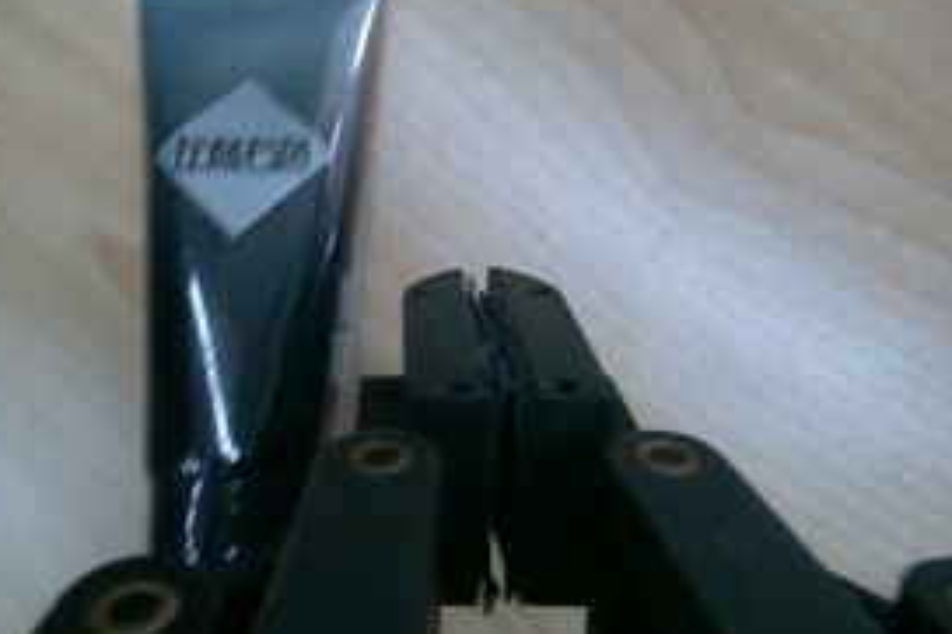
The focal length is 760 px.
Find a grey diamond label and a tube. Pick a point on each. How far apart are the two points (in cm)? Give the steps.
Grey diamond label: pixel (246, 152), depth: about 16.7 cm
Tube: pixel (257, 36), depth: about 17.9 cm
Difference in the image plane: about 2.9 cm
Depth difference = 17.9 - 16.7 = 1.2 cm
Total distance = sqrt(difference in the image plane^2 + depth difference^2) = sqrt(2.9^2 + 1.2^2) = 3.1 cm
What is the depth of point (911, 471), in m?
0.170
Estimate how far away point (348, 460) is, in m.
0.070
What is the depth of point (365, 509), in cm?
6.3
